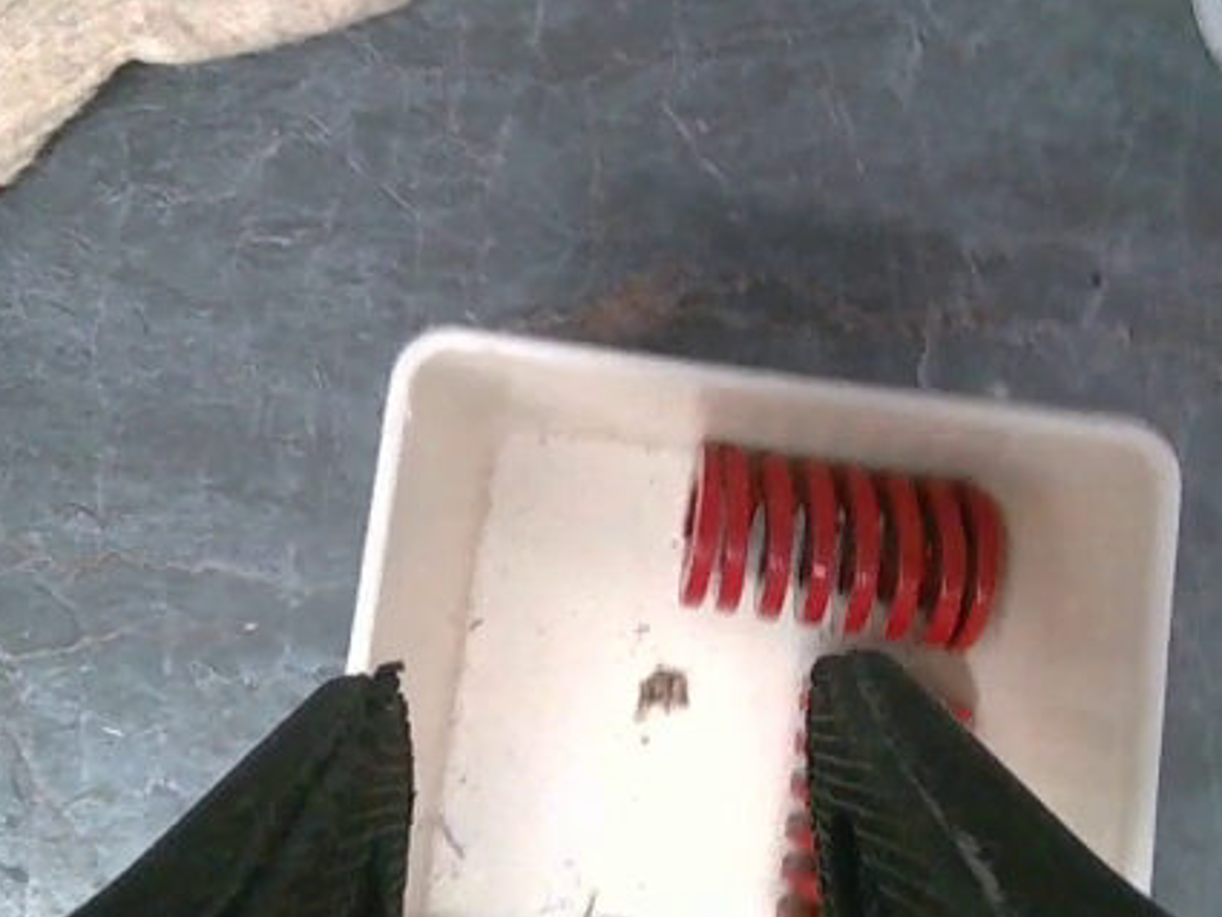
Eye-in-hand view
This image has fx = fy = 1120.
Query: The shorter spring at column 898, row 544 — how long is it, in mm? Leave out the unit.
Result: 53
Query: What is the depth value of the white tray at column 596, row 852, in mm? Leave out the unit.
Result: 208
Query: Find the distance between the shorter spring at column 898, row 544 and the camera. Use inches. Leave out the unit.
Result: 7.3
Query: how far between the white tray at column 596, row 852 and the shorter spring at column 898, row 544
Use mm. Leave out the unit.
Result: 82
